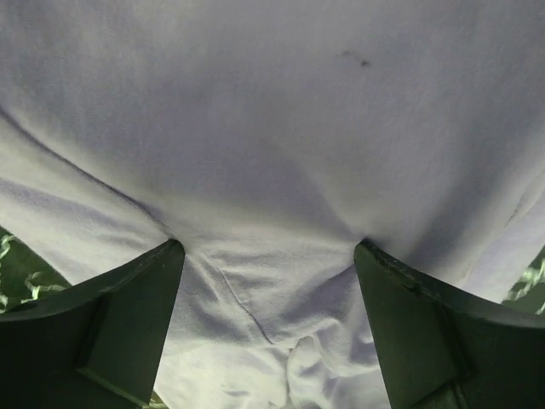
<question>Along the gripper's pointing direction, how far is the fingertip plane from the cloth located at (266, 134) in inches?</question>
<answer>Approximately 0.4 inches</answer>
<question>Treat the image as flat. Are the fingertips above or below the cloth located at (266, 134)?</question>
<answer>Below</answer>
